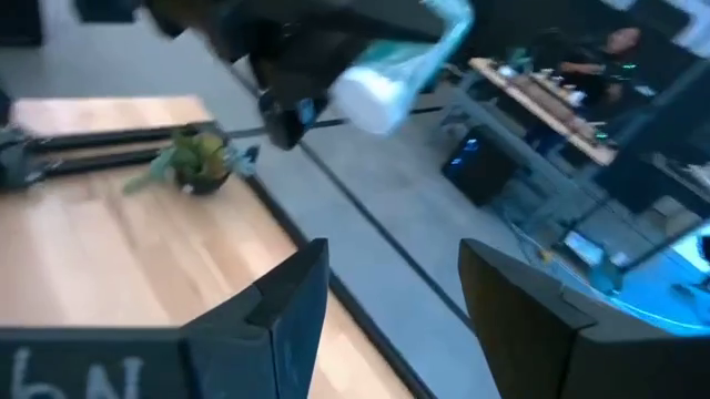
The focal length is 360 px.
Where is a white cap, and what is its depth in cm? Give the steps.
Position in the image: (366, 93)
Endpoints: (332, 84), (405, 116)
Span in pixels = √((405 − 332)² + (116 − 84)²) = 80 px
Real span ≈ 3.0 cm
Distance from the camera = focal length × real span ÷ span in pixels = 360 × 3.0 ÷ 80 = 13.5 cm
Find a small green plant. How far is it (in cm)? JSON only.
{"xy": [203, 156], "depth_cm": 58.2}
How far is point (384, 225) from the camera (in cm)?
225.9
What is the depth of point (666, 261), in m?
3.039
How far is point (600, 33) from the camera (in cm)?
284.3
